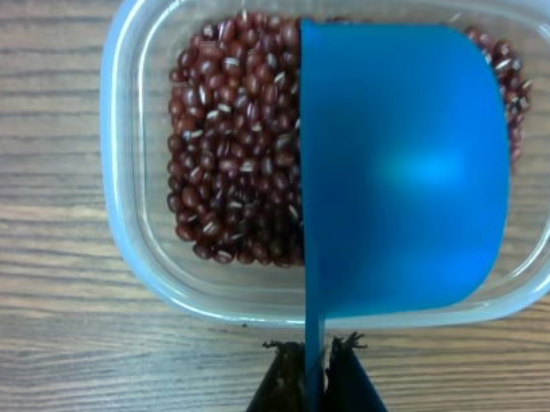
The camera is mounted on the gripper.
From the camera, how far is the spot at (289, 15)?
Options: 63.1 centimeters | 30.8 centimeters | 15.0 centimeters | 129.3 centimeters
15.0 centimeters
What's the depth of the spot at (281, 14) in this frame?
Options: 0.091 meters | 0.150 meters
0.150 meters
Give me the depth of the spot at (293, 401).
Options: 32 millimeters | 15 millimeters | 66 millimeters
66 millimeters
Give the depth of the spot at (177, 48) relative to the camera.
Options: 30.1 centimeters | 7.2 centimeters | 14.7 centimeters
14.7 centimeters
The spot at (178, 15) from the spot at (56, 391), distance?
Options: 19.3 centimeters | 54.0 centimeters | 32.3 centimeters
19.3 centimeters
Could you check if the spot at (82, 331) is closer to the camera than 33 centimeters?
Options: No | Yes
Yes
